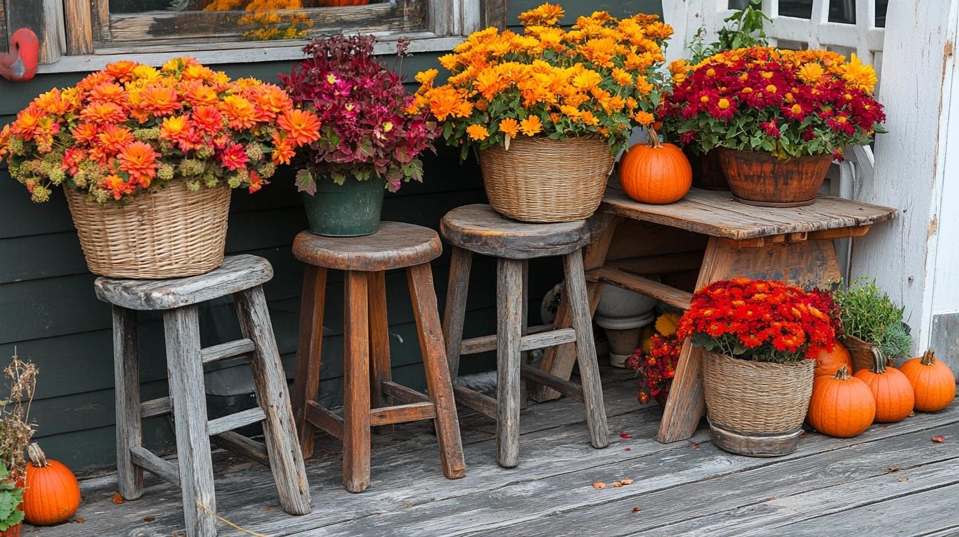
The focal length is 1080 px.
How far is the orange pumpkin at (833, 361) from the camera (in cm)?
342.6
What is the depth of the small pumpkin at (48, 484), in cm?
276.8
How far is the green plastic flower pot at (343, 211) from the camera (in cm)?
295.3
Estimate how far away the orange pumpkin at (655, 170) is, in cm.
329.9
